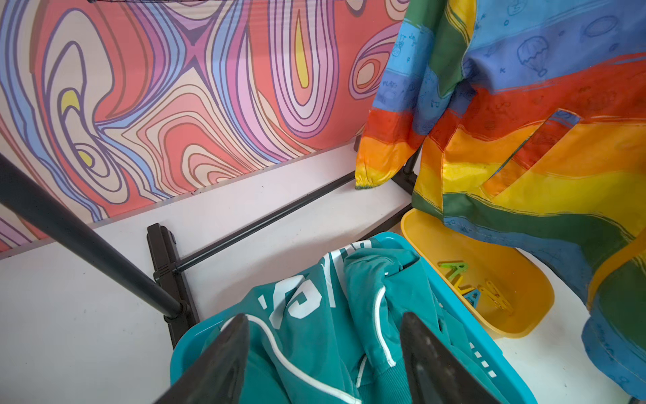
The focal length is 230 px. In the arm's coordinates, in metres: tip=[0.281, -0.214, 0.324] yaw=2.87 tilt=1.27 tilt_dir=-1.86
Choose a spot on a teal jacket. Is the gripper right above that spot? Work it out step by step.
Teal jacket: at (324, 317)
Going straight down, the gripper lands at: (316, 377)
Error right in the image: about 0.007 m
Error up in the image: about 0.047 m
Image right, in the arm's axes = (cos(yaw), sin(yaw)) = (cos(2.87), sin(2.87)) = (-0.963, 0.268)
Image up, in the arm's axes = (-sin(yaw), cos(yaw)) = (-0.268, -0.963)
Move = error right * image right + error up * image up = 0.007 * (-0.963, 0.268) + 0.047 * (-0.268, -0.963) = (-0.019, -0.043) m
Goal = tip + move = (0.281, -0.214) + (-0.019, -0.043) = (0.262, -0.257) m
Distance to move = sqrt((-0.019)^2 + (-0.043)^2) = 0.047 m
Lined up (within 0.02 m)? 0.047 >= 0.02, so no
